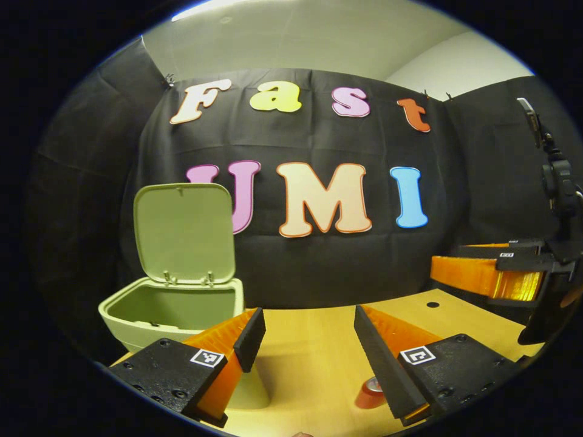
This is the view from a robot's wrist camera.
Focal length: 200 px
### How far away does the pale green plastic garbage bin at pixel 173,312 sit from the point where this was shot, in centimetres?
29.1

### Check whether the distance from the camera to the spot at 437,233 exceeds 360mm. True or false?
true

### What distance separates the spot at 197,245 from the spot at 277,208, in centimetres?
40.0

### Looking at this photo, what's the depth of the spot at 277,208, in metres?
0.685

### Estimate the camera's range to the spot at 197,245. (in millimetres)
314

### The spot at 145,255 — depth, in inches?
11.2

